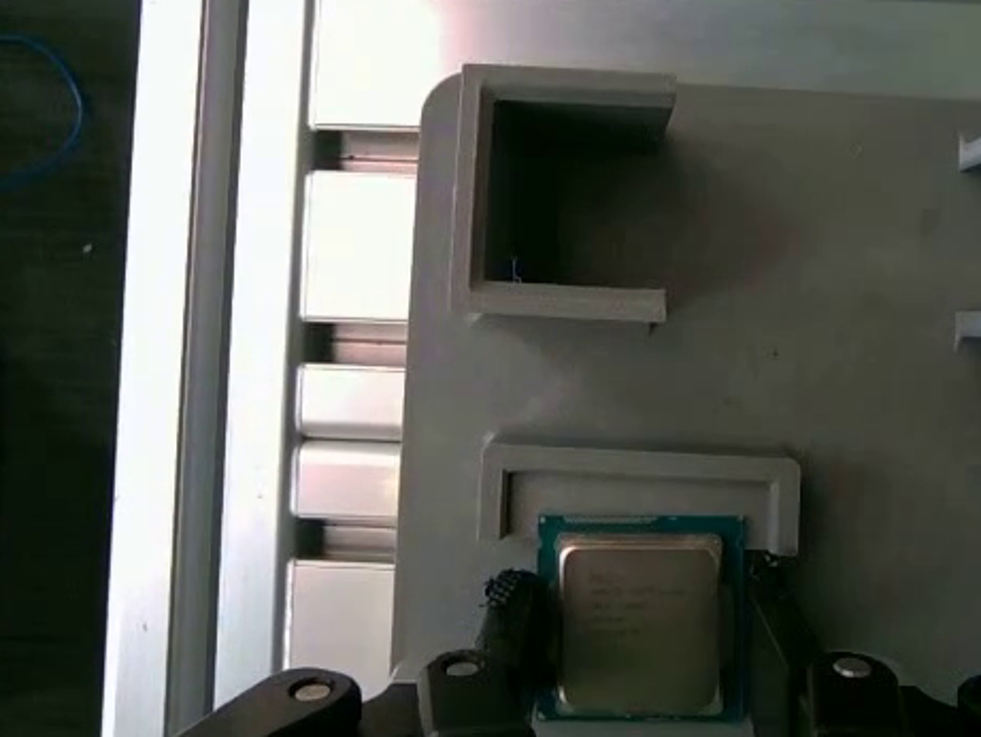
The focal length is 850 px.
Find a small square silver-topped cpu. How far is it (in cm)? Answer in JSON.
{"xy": [637, 591], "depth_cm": 14.9}
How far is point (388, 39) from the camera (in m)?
0.176
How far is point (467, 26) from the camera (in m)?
0.176
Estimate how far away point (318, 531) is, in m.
0.175
